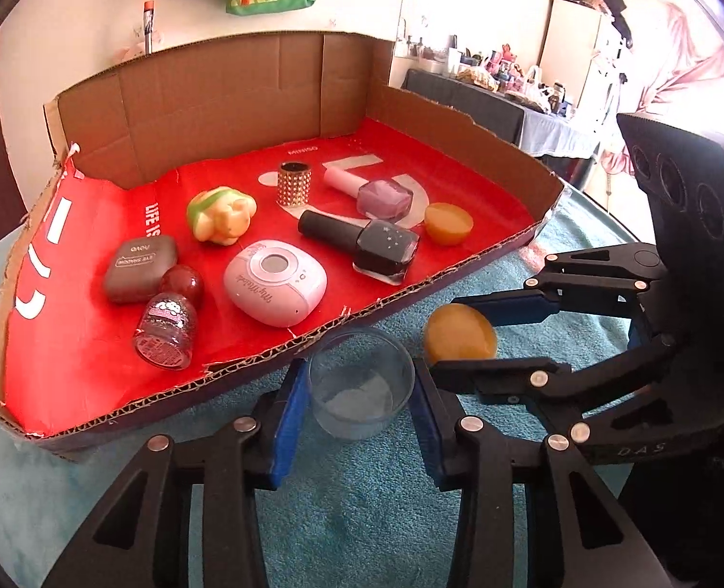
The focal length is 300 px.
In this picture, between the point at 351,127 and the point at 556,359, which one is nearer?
the point at 556,359

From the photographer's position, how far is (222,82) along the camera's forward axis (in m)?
0.21

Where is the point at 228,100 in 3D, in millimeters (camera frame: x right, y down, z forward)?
(-133, -194, 230)

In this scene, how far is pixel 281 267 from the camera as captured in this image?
142mm

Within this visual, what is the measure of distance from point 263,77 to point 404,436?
327mm

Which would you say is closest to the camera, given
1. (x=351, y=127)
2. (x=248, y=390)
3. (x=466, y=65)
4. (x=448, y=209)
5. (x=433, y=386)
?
(x=433, y=386)

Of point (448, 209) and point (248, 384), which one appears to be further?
point (448, 209)

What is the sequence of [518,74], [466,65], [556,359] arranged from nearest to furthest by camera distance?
[556,359] < [466,65] < [518,74]

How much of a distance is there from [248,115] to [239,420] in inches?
11.73

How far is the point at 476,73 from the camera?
1.03m

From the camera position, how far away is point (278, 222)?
202mm

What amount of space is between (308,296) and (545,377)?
0.360 ft

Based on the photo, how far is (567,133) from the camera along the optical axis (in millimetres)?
1020

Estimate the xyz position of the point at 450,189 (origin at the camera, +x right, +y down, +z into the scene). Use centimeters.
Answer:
(8.4, -9.8, 26.0)

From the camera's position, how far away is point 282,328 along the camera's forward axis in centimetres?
14.3

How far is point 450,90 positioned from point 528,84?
0.35m

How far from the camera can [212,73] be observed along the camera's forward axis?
0.652 feet

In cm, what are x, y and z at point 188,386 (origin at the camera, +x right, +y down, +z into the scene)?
(-5.7, 3.1, 8.3)

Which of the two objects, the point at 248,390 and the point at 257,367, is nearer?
the point at 257,367

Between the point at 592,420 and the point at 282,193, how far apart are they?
0.746 feet

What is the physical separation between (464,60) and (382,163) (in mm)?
1396

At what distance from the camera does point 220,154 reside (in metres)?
0.27

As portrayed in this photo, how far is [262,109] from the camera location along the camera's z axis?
0.848 ft
